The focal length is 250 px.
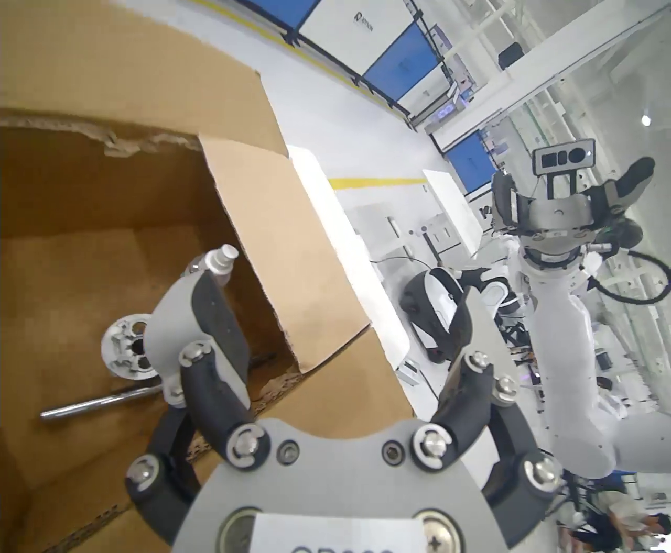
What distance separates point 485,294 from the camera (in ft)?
5.567

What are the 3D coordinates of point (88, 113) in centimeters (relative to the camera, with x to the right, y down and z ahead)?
(-17.3, -11.2, 15.6)

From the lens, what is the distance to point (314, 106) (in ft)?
7.234

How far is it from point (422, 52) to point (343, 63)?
4.296ft

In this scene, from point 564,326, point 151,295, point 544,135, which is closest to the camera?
point 151,295

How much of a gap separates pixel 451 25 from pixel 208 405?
25.016 ft

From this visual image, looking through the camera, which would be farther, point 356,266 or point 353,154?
point 353,154

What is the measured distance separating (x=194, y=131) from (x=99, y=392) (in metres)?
0.258

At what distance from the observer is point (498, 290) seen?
5.403 ft

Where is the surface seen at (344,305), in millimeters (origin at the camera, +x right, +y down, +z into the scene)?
(4, 31, 279)

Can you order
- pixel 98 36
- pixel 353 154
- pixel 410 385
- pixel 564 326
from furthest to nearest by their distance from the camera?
pixel 353 154 → pixel 410 385 → pixel 564 326 → pixel 98 36

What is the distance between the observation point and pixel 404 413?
281mm

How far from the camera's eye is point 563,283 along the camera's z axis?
33.4cm

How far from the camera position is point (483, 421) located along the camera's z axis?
0.069 meters

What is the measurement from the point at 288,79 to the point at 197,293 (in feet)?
8.623

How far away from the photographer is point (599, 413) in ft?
1.224

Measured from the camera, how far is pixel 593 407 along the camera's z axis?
373 millimetres

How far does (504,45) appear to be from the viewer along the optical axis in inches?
202.32

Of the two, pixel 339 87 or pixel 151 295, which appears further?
pixel 339 87

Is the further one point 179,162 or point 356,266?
point 356,266

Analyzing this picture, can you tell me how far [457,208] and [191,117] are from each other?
1681 mm

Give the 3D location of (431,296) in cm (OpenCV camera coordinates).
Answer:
(63.0, 13.6, 175.5)

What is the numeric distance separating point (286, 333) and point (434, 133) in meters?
7.230
